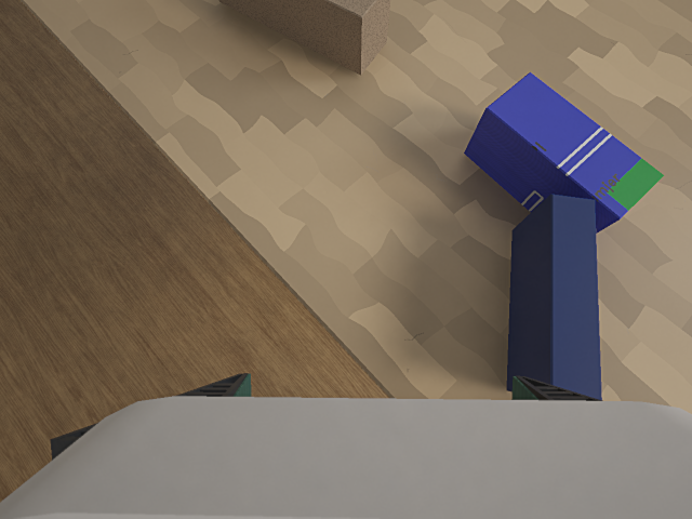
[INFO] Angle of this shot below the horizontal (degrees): 73
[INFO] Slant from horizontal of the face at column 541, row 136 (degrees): 0
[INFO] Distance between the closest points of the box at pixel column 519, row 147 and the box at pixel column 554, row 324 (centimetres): 0.5
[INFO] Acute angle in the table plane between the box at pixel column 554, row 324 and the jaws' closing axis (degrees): 81
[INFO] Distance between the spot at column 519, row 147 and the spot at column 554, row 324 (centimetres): 11.4
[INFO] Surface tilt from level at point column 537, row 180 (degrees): 90
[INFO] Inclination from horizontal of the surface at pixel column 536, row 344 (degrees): 90
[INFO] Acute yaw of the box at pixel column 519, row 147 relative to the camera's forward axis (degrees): 37
